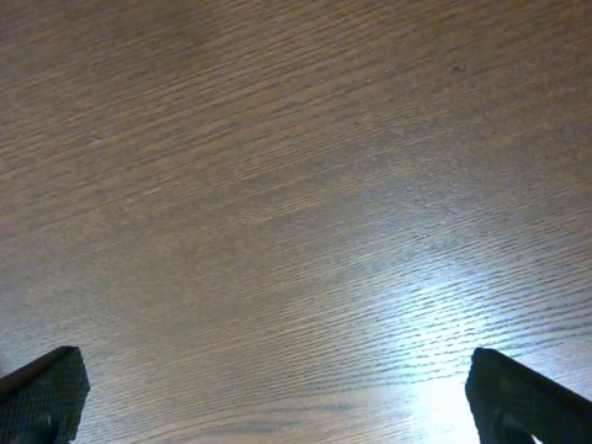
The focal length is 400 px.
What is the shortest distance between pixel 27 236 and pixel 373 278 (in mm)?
190

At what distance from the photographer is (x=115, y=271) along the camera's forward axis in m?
0.216

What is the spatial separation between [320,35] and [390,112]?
51 mm

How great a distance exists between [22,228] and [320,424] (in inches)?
8.26

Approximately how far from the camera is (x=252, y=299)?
0.226m

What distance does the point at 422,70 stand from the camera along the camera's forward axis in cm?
19.7

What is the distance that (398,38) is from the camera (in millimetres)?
192

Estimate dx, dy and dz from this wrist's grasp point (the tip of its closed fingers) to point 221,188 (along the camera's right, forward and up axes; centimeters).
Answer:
(-3.3, 11.2, 5.2)

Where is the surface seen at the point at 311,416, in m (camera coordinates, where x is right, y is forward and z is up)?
(0.009, 0.251, -0.122)

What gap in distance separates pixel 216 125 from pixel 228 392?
0.159 metres

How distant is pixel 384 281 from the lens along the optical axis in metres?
0.227

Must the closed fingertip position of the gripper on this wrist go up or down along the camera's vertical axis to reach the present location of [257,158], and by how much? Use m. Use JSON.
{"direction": "up", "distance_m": 0.067}

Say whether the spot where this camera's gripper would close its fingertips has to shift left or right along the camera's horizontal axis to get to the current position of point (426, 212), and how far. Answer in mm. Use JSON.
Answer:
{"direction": "right", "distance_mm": 75}

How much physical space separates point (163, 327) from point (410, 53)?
0.643ft

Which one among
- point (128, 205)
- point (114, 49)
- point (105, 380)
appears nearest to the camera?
point (114, 49)

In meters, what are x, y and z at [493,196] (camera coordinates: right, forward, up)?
(0.104, 0.217, 0.013)

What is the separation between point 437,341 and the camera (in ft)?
0.790

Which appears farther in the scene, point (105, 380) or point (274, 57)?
point (105, 380)

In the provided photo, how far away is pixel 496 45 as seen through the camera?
7.70 inches

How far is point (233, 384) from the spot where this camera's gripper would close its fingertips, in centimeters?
16.3

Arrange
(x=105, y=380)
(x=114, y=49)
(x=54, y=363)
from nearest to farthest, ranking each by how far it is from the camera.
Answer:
(x=54, y=363) → (x=114, y=49) → (x=105, y=380)

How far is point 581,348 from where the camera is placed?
24.8 centimetres

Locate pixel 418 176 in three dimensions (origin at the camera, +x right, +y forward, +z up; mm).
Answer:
(63, 212, 23)

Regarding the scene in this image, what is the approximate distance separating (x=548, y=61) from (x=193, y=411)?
0.274m

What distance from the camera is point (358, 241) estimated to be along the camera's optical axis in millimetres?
220

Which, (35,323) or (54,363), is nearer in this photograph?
(54,363)
